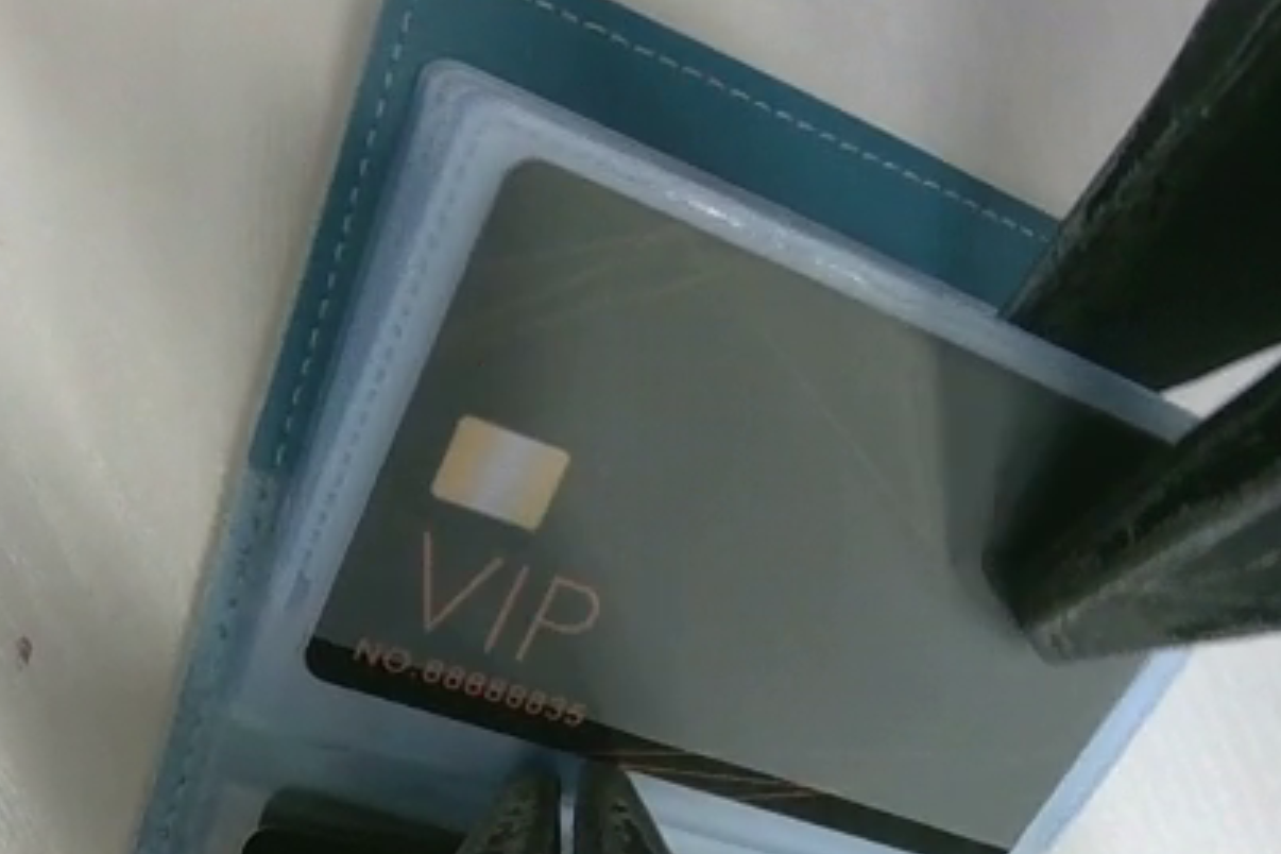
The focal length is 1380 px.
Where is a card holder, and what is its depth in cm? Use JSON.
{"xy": [658, 412], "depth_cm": 13.1}
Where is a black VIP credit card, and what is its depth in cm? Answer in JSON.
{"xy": [705, 479], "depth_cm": 13.4}
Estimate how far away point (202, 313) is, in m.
0.139
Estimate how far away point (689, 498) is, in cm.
13.5
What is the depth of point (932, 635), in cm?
14.5
